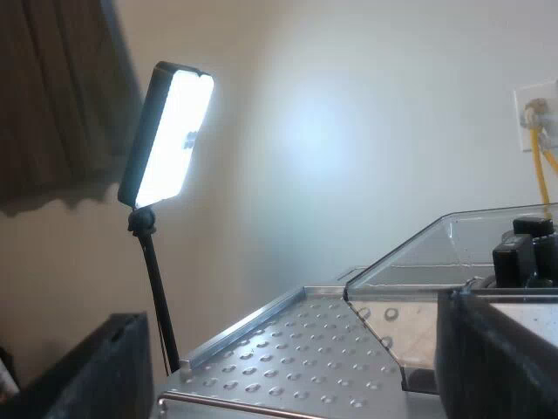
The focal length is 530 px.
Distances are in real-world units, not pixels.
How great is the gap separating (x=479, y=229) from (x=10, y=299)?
2262mm

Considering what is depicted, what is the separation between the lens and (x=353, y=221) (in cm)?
123.3

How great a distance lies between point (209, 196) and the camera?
145.2 cm

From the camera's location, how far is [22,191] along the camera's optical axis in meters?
1.91

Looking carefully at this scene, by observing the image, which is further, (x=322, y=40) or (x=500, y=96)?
(x=322, y=40)

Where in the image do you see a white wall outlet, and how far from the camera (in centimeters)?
(525, 96), 98.6 centimeters

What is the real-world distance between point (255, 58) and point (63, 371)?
1277 mm

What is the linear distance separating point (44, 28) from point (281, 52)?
0.86 m

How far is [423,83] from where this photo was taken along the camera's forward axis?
1.08 metres

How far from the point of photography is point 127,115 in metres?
1.56

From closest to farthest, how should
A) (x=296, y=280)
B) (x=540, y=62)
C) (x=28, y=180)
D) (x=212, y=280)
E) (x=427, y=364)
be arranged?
1. (x=427, y=364)
2. (x=540, y=62)
3. (x=296, y=280)
4. (x=212, y=280)
5. (x=28, y=180)

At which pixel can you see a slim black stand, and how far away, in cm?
(155, 288), 115.0 cm

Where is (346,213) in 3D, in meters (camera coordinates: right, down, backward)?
(0.139, -0.014, -1.239)

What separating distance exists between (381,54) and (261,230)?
53.0 cm

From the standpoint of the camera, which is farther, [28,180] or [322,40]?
[28,180]

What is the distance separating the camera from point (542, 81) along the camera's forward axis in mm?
968

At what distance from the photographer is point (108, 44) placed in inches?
60.14

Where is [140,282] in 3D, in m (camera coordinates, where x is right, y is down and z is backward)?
(-0.468, 0.202, -1.713)

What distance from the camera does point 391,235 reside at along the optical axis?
1.19m
